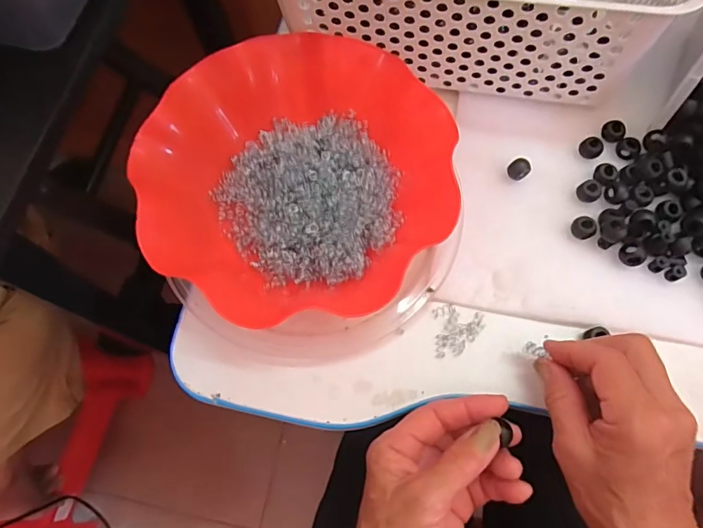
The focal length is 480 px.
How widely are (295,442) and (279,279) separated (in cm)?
67.6

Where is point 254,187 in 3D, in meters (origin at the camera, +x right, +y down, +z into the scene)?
(-0.077, -0.060, 0.379)

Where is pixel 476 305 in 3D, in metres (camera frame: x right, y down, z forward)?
(0.094, 0.031, 0.360)

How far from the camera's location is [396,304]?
0.36 meters

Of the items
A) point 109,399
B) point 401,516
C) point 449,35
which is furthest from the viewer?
point 109,399

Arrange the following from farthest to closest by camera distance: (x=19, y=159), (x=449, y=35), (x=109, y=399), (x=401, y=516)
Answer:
(x=109, y=399) > (x=449, y=35) > (x=19, y=159) > (x=401, y=516)

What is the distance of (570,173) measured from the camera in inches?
15.18

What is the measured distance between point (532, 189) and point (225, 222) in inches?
9.73

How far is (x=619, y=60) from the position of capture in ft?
1.14

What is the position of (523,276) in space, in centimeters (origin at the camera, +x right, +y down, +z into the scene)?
(13.1, 0.9, 36.6)

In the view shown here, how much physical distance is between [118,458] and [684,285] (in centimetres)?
97.2

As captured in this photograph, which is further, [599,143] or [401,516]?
[599,143]

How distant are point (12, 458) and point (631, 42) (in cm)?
84.5

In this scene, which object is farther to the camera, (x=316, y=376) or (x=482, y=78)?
(x=482, y=78)

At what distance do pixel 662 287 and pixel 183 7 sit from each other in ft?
1.78

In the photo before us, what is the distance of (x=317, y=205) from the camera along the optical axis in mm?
363

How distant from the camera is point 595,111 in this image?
0.40 m

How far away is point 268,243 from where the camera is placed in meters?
0.36

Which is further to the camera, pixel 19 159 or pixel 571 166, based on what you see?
pixel 571 166

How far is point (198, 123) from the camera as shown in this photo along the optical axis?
37.2cm

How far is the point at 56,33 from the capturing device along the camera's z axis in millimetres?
316

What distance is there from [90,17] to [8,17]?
0.06m

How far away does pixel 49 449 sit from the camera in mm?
789
